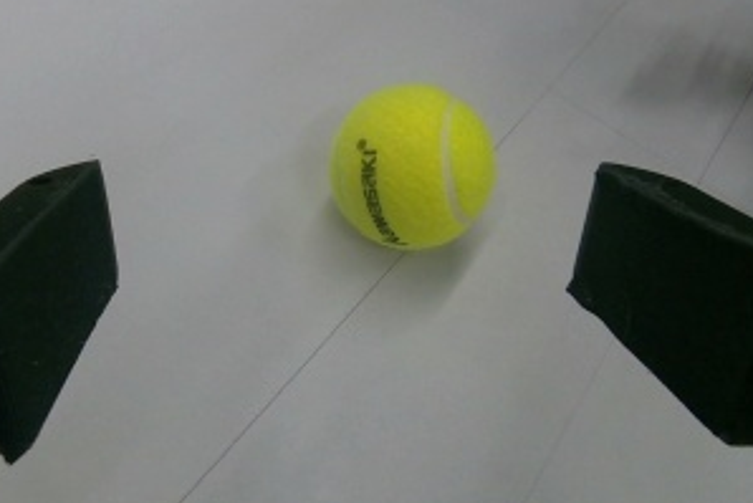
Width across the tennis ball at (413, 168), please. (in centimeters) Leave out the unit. 6.2
